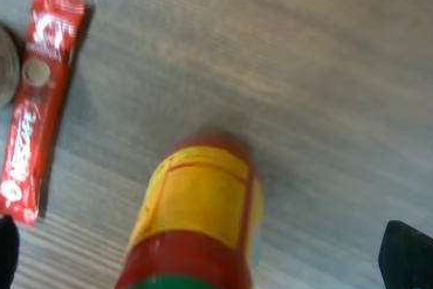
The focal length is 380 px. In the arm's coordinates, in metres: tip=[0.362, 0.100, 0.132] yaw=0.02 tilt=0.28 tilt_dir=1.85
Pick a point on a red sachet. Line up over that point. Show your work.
Red sachet: at (37, 129)
Where the gripper would land: (216, 118)
Error right in the picture ~ -0.114 m
Error up in the picture ~ -0.009 m
Picture right, in the arm's axes = (cos(yaw), sin(yaw)) = (cos(0.02), sin(0.02)) = (1.000, 0.020)
Picture up, in the arm's axes = (-sin(yaw), cos(yaw)) = (-0.020, 1.000)
Move = error right * picture right + error up * picture up = -0.114 * (1.000, 0.020) + (-0.009) * (-0.020, 1.000) = (-0.114, -0.011) m
Goal = tip + move = (0.362, 0.100) + (-0.114, -0.011) = (0.248, 0.089) m
Length of the move = sqrt((-0.114)**2 + (-0.011)**2) = 0.115 m
Lined up before moving (within 0.02 m)? 0.115 >= 0.02, so no
